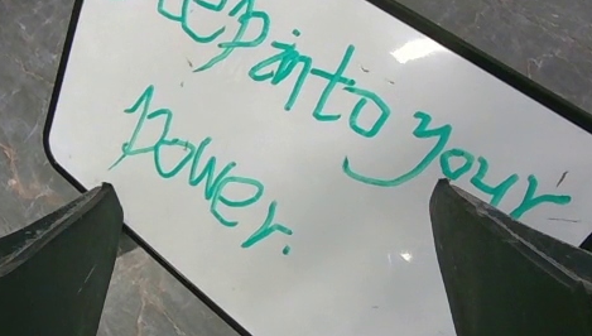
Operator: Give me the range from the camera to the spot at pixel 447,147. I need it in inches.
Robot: 9.5
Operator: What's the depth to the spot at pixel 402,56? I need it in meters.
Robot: 0.238
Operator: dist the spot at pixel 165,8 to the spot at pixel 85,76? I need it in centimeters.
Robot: 8.1
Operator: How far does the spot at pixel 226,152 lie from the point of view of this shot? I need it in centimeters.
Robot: 29.7
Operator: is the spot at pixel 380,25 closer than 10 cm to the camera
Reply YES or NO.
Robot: NO
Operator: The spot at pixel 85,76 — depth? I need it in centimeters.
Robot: 33.4
